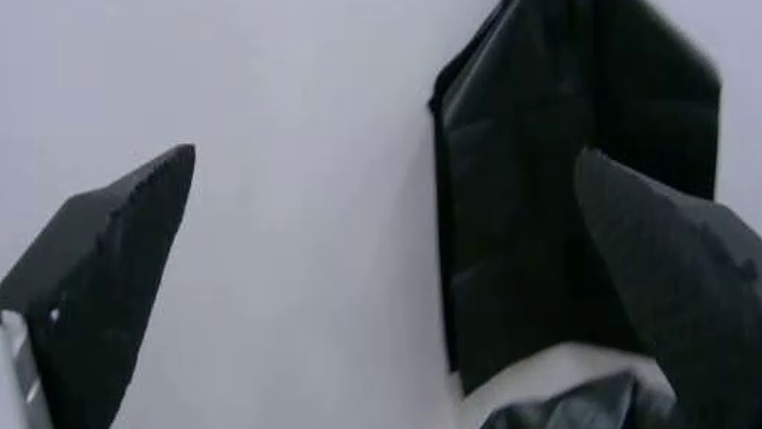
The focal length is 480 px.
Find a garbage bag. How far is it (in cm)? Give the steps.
Pixel: (572, 66)
Opposite edges: (436, 138), (718, 120)
Apparent size = √((718 − 436)² + (138 − 120)²) = 283 px
Physical size ≈ 27.9 cm
Depth = focal length × physical size ÷ apparent size = 480 × 27.9 ÷ 283 = 47.3 cm
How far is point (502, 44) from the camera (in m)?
0.493
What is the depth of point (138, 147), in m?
0.543
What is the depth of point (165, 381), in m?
0.588
